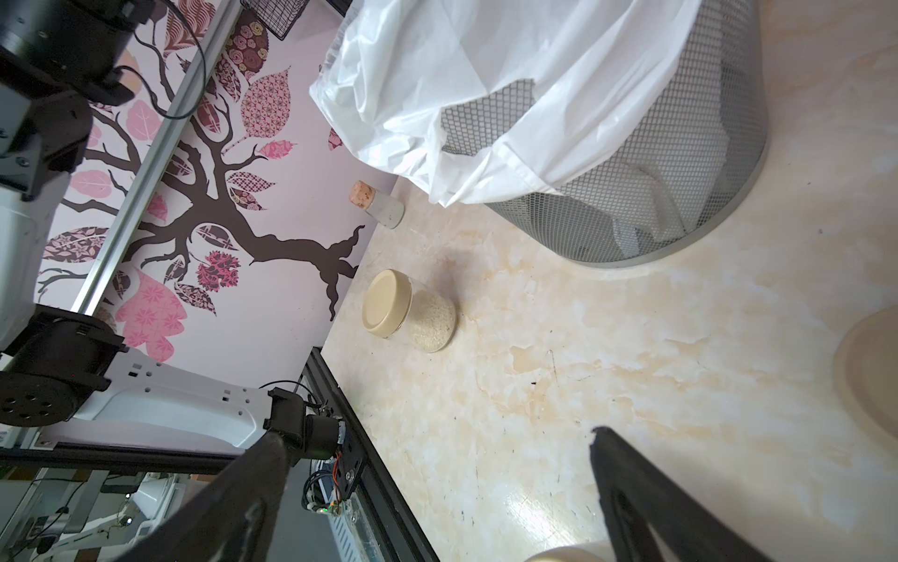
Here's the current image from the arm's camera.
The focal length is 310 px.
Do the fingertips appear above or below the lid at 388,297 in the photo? Below
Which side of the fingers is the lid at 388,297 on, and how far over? 6.5 cm left
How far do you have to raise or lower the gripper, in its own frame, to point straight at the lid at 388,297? 11.7 cm down
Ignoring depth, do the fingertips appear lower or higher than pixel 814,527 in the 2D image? Higher
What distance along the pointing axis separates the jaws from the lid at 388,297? Around 27.7 cm
